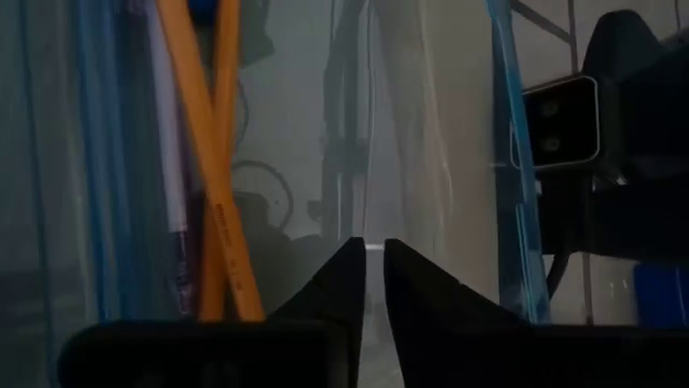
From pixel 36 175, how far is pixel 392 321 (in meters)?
0.10

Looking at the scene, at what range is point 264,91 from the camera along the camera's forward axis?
129mm

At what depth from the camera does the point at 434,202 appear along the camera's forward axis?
170mm

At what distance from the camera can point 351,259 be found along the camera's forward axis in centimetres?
8.6

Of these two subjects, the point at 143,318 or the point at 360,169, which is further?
the point at 360,169

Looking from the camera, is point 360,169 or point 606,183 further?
point 606,183

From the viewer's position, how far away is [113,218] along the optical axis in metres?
0.10

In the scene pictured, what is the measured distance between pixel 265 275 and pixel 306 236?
21mm

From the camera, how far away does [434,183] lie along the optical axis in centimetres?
17.1

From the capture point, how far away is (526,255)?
0.636ft

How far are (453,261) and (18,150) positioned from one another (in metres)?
0.17

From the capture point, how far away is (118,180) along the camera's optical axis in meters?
0.10

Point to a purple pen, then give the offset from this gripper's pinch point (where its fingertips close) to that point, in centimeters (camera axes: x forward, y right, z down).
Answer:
(170, 162), offset (-0.3, -6.4, -3.0)

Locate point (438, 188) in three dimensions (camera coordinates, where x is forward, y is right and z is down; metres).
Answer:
(0.173, 0.045, -0.005)

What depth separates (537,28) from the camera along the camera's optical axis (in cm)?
179.2

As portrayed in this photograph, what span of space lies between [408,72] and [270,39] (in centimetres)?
6.9

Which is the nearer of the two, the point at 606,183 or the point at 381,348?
the point at 381,348

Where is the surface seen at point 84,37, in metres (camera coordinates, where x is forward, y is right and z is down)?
(0.102, -0.077, -0.047)
